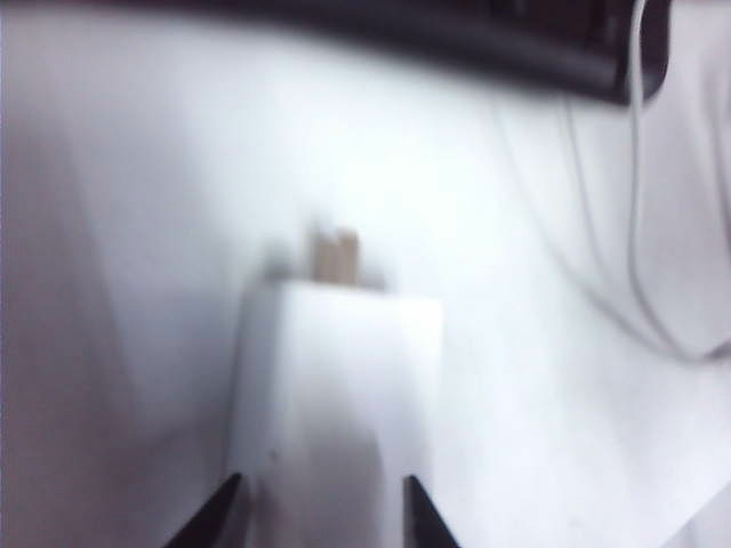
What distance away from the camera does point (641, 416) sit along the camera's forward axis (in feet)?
0.677

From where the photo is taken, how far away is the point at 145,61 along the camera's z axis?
0.121 m

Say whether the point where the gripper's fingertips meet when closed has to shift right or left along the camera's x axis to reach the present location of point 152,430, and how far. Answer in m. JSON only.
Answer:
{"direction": "left", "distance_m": 0.041}

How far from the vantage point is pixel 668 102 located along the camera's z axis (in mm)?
231

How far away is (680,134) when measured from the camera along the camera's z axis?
0.234 meters

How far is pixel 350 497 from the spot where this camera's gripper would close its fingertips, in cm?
1.1

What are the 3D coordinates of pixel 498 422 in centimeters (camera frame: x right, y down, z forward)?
(4.0, 4.8, 16.8)

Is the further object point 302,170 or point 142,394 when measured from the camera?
point 302,170

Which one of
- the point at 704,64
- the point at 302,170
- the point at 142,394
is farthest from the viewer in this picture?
the point at 704,64

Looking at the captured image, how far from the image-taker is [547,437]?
178mm

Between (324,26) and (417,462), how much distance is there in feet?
0.336

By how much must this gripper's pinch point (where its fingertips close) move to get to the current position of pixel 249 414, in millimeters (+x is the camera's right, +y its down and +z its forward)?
(-18, -8, 18)

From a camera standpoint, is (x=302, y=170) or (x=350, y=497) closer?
(x=350, y=497)

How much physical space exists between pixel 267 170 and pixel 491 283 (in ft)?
0.266

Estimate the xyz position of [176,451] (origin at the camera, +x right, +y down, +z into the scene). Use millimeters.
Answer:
(-45, 40, 119)

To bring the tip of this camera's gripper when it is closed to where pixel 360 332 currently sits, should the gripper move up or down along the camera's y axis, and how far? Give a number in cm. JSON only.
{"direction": "up", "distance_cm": 2.6}

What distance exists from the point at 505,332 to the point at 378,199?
0.206ft

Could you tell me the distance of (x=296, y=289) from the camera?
0.336ft

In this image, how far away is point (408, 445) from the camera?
11.1 cm

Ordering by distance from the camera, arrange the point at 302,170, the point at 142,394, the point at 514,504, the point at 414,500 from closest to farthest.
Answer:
the point at 414,500 → the point at 142,394 → the point at 302,170 → the point at 514,504

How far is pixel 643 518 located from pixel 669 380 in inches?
2.21

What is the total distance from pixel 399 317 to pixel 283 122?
0.063 metres

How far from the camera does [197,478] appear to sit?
121 millimetres

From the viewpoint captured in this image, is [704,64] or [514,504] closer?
[514,504]

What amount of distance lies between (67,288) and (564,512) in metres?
0.168

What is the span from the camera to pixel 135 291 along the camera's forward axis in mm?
116

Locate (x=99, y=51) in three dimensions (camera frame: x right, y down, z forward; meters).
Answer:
(-0.061, -0.050, 0.116)
